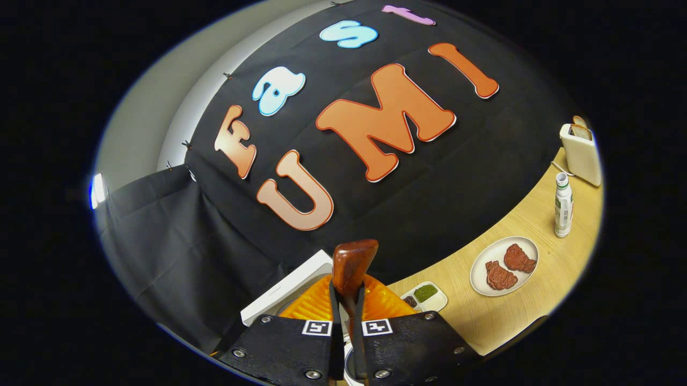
Question: what is distance of the point at (289, 216) to the camera
[1] 70cm
[2] 147cm
[3] 307cm
Answer: [1]

Question: depth from camera for the point at (468, 160)
[1] 46cm
[2] 14cm
[3] 25cm
Answer: [1]

Question: checking depth order, the point at (483, 231) or the point at (279, 211) nearer the camera?
[1] the point at (279, 211)
[2] the point at (483, 231)
Answer: [2]

